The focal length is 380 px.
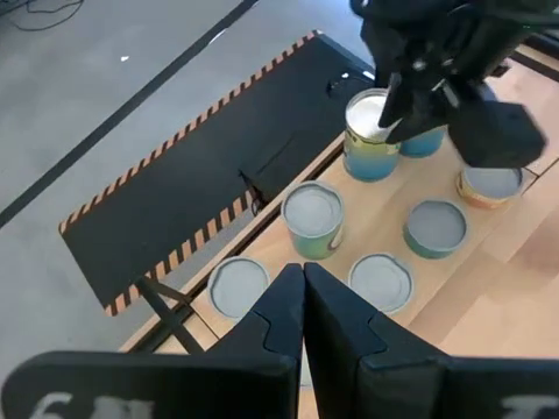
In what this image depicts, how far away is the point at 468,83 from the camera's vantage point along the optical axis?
11.00 inches

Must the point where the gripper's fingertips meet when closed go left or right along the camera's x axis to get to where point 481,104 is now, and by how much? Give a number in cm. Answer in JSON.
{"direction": "right", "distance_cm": 13.1}

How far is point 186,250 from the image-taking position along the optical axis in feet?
4.727

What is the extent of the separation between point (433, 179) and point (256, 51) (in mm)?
1579

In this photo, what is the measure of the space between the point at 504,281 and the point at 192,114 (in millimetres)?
1533

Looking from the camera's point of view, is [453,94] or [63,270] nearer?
[453,94]

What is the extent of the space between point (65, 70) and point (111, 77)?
30.3 centimetres

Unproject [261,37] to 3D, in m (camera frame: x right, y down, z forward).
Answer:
(-0.092, -0.856, 1.880)

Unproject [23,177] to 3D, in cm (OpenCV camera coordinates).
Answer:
(-121.6, -15.2, 173.0)

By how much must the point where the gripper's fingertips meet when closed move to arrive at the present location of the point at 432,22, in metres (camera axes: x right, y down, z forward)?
(0.095, -0.143, 0.142)

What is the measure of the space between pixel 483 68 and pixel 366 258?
0.206 meters

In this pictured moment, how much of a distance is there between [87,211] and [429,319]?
1.497 metres

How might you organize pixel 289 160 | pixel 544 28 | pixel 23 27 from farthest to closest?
pixel 23 27 > pixel 289 160 > pixel 544 28

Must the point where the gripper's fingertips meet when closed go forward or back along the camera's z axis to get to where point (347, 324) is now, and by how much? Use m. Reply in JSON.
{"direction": "back", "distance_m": 0.040}

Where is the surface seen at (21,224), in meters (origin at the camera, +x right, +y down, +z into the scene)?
(-1.153, 0.066, 1.623)

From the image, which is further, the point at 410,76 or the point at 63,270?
the point at 63,270

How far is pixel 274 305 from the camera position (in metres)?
0.076

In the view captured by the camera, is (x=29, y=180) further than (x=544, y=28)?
Yes

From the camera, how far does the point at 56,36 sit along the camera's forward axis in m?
2.106

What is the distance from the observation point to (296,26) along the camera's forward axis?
6.177ft

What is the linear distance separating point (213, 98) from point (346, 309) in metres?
1.799

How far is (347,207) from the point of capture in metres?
0.481

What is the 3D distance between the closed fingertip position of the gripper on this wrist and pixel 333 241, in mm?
316

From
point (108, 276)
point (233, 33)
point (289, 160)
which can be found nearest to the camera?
point (289, 160)

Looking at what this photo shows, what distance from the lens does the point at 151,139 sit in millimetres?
1710

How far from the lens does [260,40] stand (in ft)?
6.148

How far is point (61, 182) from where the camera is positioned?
1688 mm
